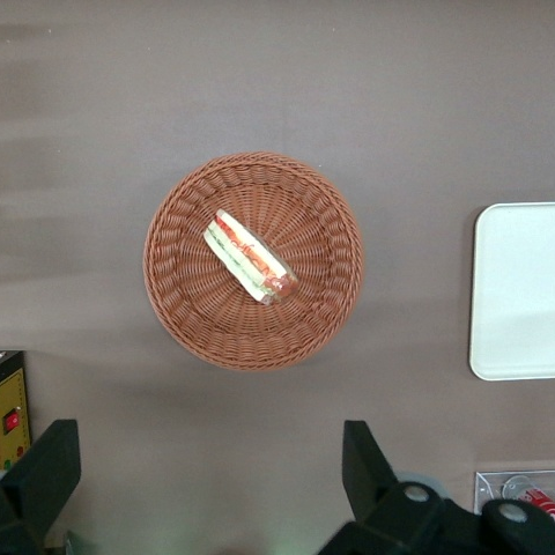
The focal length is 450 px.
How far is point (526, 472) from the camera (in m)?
0.68
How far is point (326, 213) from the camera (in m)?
0.58
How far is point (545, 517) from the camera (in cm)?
9.3
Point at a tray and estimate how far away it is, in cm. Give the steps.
Location: (544, 254)
Edges: (542, 204), (542, 377)
Size in the image = 377 - 204 = 173 px
Real size ~ 25.2 cm
Depth = focal length * real size / size in the image = 450 * 25.2 / 173 = 65.5 cm
